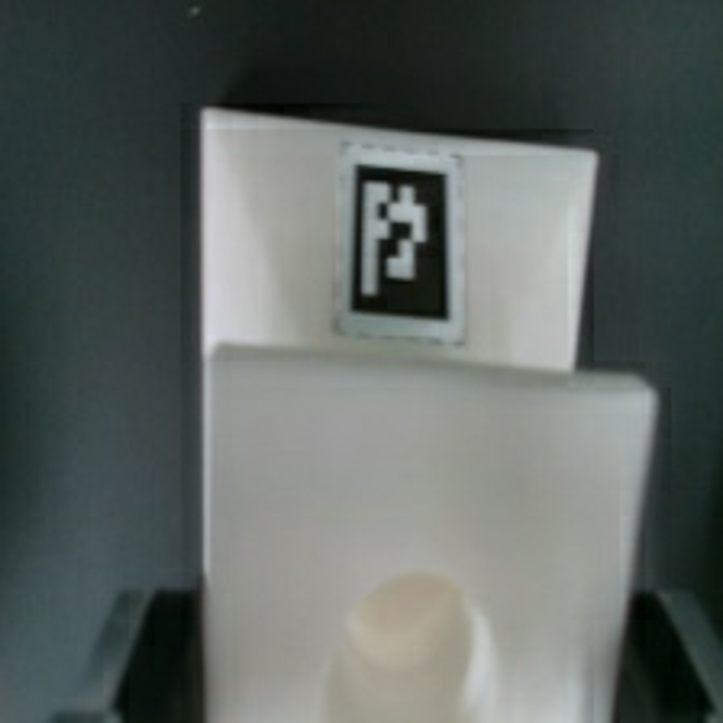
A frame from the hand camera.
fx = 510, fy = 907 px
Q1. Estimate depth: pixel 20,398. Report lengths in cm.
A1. 12.7 centimetres

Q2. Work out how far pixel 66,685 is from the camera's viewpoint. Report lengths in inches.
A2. 5.5 inches

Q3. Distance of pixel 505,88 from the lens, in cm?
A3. 12.0 centimetres

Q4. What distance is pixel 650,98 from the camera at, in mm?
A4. 122 millimetres

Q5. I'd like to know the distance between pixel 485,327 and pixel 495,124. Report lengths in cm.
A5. 2.9 centimetres

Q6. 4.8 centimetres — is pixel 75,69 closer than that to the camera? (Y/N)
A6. N

